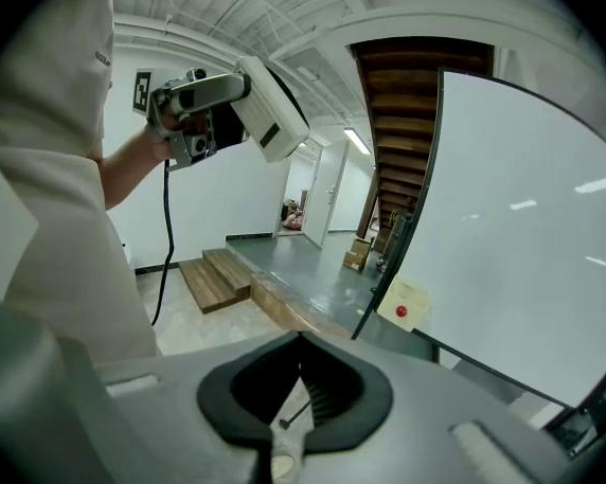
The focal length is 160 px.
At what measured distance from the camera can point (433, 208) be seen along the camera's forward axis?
1.256 ft

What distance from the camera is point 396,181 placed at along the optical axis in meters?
2.322

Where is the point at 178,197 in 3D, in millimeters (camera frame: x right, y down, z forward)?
(-1407, -522, 1512)

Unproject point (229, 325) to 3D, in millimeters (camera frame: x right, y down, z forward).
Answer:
(-626, 706, 1175)

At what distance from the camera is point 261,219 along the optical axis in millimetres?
2538

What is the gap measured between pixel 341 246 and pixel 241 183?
2249 mm

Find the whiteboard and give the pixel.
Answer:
(522, 248)

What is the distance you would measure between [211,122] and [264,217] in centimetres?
247.5

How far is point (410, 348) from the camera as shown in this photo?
3.084ft

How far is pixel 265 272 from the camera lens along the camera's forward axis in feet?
5.272

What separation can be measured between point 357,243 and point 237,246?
5.652 ft

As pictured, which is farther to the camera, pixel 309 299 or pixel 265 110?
pixel 309 299

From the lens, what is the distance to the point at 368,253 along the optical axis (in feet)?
7.478

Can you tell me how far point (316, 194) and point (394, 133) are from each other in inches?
70.55

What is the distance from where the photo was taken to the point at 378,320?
122.7cm

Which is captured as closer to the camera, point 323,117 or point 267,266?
point 267,266

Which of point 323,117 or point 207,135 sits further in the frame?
point 323,117

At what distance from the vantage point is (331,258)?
2457 millimetres
